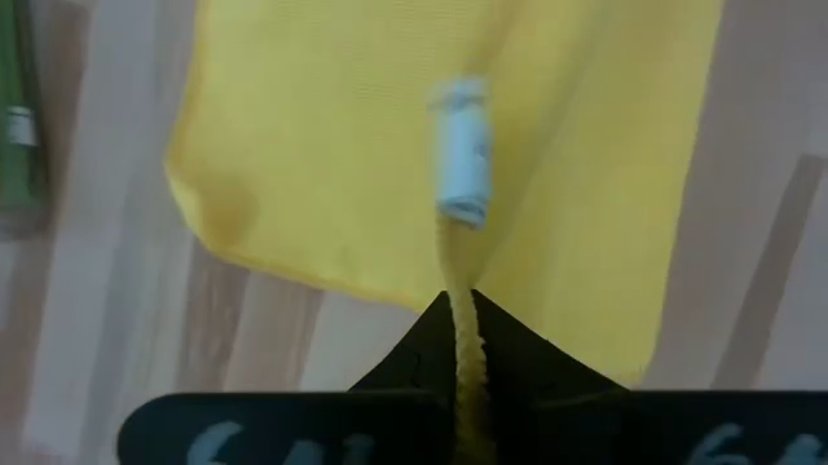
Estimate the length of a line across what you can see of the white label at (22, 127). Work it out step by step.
Real size ~ 2.2 cm
Opposite edges: (22, 107), (22, 145)
Size in the image = 145 - 107 = 38 px
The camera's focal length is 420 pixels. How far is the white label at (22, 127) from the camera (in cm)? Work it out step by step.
Depth = focal length * real size / size in the image = 420 * 2.2 / 38 = 24.3 cm
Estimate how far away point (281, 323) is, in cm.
21.7
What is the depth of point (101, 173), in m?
0.238
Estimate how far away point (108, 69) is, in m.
0.233
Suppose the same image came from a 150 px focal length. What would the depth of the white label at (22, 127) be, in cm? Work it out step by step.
Depth = focal length * real size / size in the image = 150 * 2.2 / 38 = 8.7 cm
